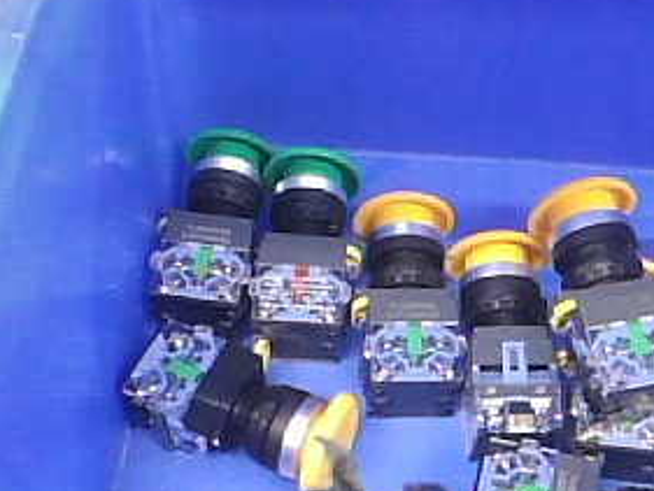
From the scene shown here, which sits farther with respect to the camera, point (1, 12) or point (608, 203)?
point (608, 203)

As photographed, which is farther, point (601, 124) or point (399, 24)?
point (601, 124)

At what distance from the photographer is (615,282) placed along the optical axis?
379 mm

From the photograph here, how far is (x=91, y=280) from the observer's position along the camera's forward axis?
14.23 inches

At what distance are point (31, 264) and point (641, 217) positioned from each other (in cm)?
25.6

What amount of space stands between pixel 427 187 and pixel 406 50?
0.207 feet

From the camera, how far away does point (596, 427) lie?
37.9cm

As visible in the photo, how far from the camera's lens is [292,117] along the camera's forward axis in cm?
46.8

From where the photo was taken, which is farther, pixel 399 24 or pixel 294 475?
pixel 399 24

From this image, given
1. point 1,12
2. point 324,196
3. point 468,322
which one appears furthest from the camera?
point 324,196

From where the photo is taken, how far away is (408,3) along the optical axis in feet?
1.36

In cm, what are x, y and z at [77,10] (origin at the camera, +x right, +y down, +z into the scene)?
(-7.2, -6.8, 33.9)

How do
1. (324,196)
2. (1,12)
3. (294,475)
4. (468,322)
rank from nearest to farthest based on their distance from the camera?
(1,12) → (294,475) → (468,322) → (324,196)

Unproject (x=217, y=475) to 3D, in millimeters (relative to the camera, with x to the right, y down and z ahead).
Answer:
(-38, 80, 396)

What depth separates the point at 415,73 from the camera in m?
0.44

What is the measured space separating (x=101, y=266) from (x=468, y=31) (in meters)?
0.16

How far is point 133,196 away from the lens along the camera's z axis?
0.41 m

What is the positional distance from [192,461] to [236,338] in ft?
0.15

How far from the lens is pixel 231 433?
0.39m

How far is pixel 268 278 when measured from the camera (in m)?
0.41

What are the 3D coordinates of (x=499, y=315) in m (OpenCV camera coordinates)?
(0.061, 0.025, 0.400)

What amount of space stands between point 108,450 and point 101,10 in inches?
5.63

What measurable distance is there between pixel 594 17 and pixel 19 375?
0.779 feet
